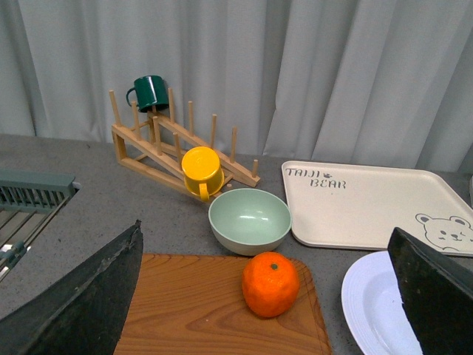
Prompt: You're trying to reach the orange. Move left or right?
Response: Right

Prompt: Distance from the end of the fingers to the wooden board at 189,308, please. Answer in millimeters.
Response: 329 millimeters

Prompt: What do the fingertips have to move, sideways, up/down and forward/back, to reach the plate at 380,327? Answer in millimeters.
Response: 177 millimeters right, 286 millimeters down and 156 millimeters forward

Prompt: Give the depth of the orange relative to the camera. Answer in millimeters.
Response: 354 millimeters

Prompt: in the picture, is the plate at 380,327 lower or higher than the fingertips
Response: Lower

